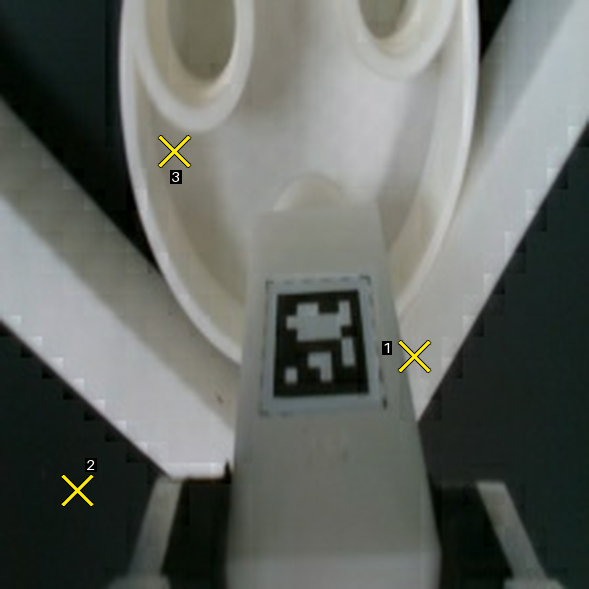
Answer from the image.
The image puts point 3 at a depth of 5.6 inches.
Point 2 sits 6.9 inches from the camera.
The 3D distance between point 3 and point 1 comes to 3.6 inches.
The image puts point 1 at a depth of 5.6 inches.
